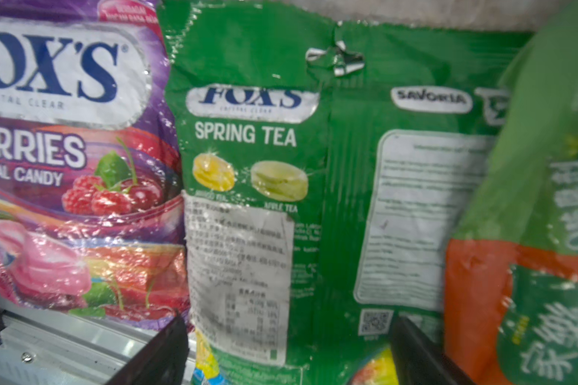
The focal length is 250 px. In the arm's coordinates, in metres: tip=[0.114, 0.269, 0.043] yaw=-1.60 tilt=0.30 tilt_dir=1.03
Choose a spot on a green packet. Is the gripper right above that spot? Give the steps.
Green packet: at (338, 124)
Spot straight below the gripper: (288, 332)
Offset right in the picture ≈ 0.014 m
Offset up in the picture ≈ 0.071 m
Picture right, in the arm's axes = (cos(yaw), sin(yaw)) = (cos(-1.60), sin(-1.60)) = (-0.029, -1.000)
Picture up, in the arm's axes = (-sin(yaw), cos(yaw)) = (1.000, -0.029)
Move = offset right × picture right + offset up × picture up = 0.014 × (-0.029, -1.000) + 0.071 × (1.000, -0.029) = (0.071, -0.016) m
New position = tip + move = (0.114, 0.269) + (0.071, -0.016) = (0.185, 0.253) m
Distance to move = √(0.071² + (-0.016)²) = 0.073 m
Lined up (within 0.02 m)? 0.073 ≥ 0.02, so no
